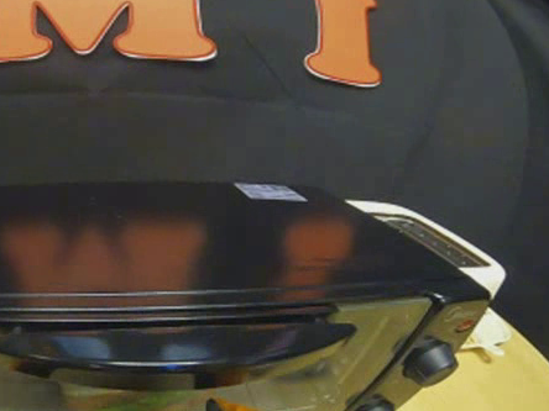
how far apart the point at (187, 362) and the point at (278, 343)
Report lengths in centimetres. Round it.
around 4 cm
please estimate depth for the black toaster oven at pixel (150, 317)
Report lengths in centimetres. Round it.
around 15 cm
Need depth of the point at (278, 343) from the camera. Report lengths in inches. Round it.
around 6 in
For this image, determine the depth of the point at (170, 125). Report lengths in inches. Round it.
around 24 in
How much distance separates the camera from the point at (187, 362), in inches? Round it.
around 5 in
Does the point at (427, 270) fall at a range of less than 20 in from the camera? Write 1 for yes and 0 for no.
1
